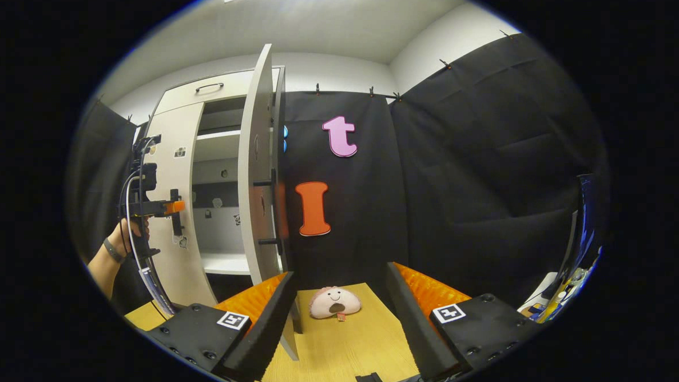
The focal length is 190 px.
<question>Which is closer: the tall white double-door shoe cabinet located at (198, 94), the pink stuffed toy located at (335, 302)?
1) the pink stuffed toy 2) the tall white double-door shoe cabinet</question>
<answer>2</answer>
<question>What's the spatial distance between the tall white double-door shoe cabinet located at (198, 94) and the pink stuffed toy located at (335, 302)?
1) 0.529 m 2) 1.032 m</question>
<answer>2</answer>
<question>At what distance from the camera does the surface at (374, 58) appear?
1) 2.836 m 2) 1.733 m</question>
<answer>2</answer>
